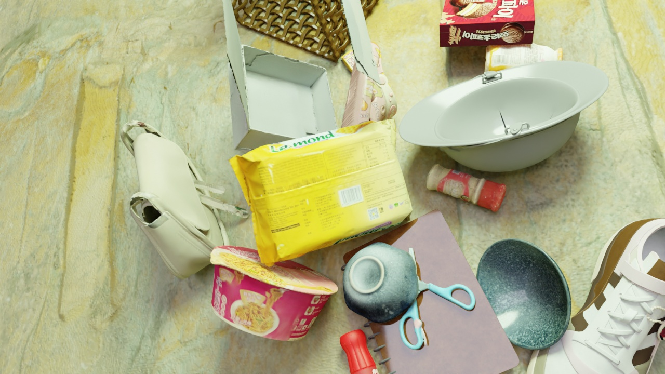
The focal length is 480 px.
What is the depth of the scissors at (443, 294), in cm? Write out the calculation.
Opposite edges: (411, 247), (411, 349)
Physical span parallel to the image plane ≈ 13.5 cm
Span in pixels = 349 - 247 = 102 px
Depth = focal length * physical span / span in pixels = 480 * 13.5 / 102 = 63.5 cm
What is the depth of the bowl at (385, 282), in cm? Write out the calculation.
Opposite edges: (380, 242), (380, 322)
Physical span parallel to the image plane ≈ 10.8 cm
Span in pixels = 322 - 242 = 80 px
Depth = focal length * physical span / span in pixels = 480 * 10.8 / 80 = 64.8 cm
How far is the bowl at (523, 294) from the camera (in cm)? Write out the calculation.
Opposite edges: (500, 240), (554, 343)
Physical span parallel to the image plane ≈ 14.7 cm
Span in pixels = sqrt((554 - 500)^2 + (343 - 240)^2) = 116 px
Depth = focal length * physical span / span in pixels = 480 * 14.7 / 116 = 60.8 cm
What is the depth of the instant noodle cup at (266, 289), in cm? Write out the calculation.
Opposite edges: (211, 253), (336, 291)
Physical span parallel to the image plane ≈ 18.0 cm
Span in pixels = sqrt((336 - 211)^2 + (291 - 253)^2) = 131 px
Depth = focal length * physical span / span in pixels = 480 * 18.0 / 131 = 66.0 cm
